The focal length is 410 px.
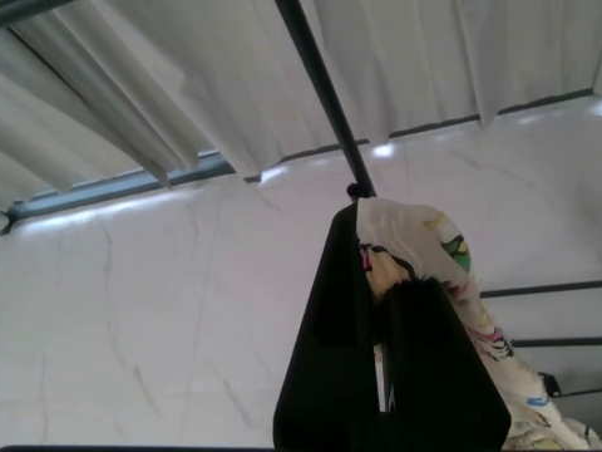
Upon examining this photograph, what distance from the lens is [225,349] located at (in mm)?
1418

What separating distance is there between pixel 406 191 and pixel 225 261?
0.738 metres

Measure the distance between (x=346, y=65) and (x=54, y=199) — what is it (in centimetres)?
158.6

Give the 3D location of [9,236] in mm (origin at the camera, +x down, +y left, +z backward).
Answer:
(55, 1476, -2167)

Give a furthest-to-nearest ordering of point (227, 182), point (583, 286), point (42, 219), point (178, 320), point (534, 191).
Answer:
point (42, 219) > point (227, 182) > point (178, 320) > point (534, 191) > point (583, 286)

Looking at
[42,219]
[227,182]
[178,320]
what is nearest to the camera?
[178,320]

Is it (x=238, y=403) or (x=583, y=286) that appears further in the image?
(x=238, y=403)

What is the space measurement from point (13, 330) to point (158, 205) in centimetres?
81.7

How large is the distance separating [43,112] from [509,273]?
1.728m

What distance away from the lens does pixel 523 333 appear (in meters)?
1.087

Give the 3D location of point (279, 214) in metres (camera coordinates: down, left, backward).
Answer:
(-0.046, 0.082, -1.608)

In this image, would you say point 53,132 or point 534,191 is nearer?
point 534,191

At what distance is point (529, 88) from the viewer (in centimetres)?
135.1

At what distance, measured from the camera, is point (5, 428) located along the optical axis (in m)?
1.598

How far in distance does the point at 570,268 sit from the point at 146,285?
1.516 meters

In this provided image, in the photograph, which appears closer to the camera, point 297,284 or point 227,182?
point 297,284

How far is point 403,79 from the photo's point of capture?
1386 mm

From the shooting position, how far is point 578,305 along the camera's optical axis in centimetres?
106.4

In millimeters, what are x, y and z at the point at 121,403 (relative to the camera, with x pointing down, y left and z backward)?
(623, 628, -1466)

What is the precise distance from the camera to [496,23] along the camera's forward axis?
3.854 feet

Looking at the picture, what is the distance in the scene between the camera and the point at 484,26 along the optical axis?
46.33 inches

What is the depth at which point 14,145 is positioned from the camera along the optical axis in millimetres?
1761

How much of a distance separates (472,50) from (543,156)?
0.429m
